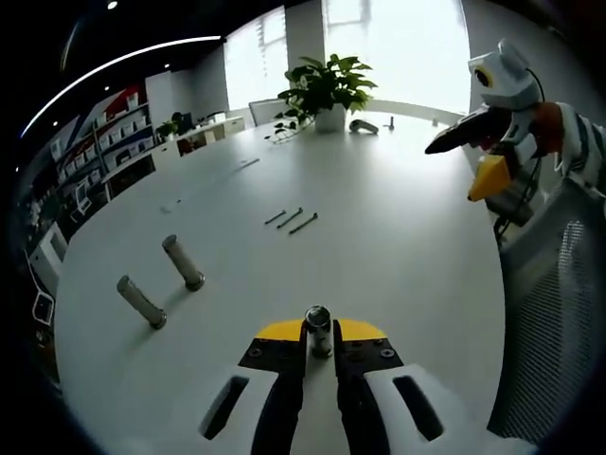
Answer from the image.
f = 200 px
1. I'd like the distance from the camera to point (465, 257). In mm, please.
201 mm
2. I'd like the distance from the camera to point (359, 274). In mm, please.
200 mm
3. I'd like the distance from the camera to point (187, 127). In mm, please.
2613 mm
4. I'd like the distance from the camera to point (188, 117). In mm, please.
2609 mm
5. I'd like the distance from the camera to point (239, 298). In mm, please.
184 mm
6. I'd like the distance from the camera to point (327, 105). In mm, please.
648 mm
